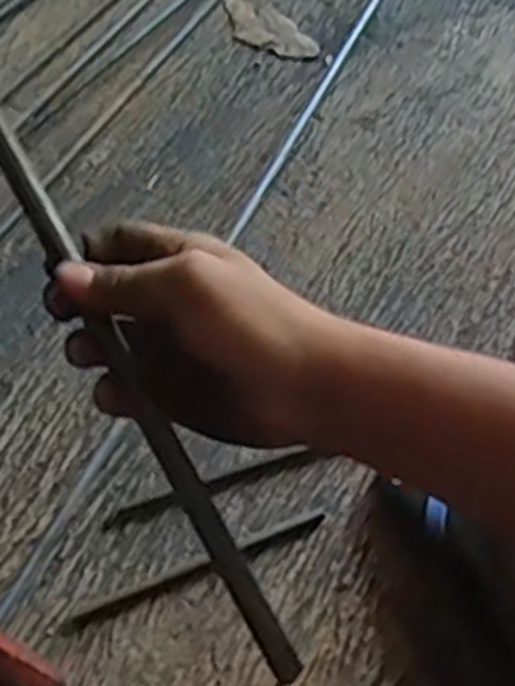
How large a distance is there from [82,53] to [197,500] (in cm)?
89.9

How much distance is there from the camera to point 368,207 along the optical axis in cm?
100.3

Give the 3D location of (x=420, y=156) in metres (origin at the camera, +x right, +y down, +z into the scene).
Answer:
(0.180, -0.205, 1.030)

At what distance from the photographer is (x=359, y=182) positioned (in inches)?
40.20

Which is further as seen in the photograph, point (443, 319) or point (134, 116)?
point (134, 116)

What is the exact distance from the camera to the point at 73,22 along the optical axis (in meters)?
1.182

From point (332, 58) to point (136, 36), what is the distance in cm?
24.6

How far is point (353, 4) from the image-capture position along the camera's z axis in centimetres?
117.4

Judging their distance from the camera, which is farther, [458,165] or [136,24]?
[136,24]

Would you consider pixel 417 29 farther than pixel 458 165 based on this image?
Yes

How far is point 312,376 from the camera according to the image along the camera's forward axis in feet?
1.197

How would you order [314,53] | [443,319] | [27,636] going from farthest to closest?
[314,53]
[443,319]
[27,636]

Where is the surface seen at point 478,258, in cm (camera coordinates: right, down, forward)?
(22.5, -8.6, 95.7)

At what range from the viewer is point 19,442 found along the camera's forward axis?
88.3 cm

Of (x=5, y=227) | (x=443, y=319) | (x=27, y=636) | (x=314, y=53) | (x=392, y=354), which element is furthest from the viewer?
(x=314, y=53)

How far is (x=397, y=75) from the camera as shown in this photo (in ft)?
3.602

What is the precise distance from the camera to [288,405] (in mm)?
372

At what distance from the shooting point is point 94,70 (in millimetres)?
1132

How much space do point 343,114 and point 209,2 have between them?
263mm

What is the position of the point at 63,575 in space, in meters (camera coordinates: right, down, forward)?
(-0.164, 0.195, 0.818)

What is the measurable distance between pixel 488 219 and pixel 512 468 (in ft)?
2.198

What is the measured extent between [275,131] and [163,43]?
0.662ft

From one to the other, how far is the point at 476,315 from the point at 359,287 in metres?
0.118
